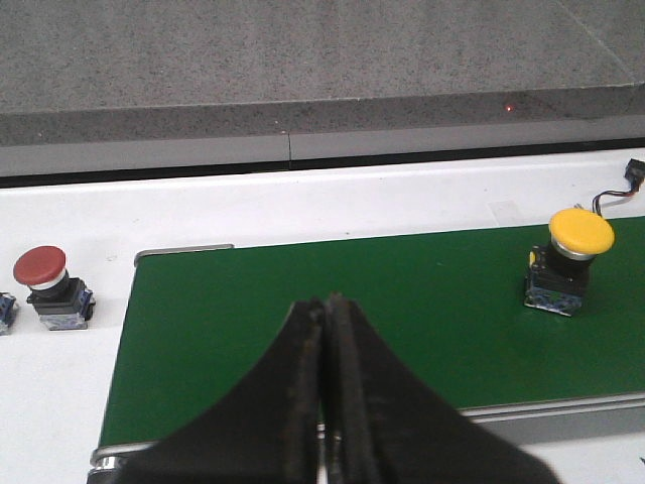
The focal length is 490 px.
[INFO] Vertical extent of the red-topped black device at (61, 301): 2.9 in
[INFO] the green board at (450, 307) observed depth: 14.3 in
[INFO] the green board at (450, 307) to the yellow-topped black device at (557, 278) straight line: 3.0 in
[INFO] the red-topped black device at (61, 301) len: 3.2 in
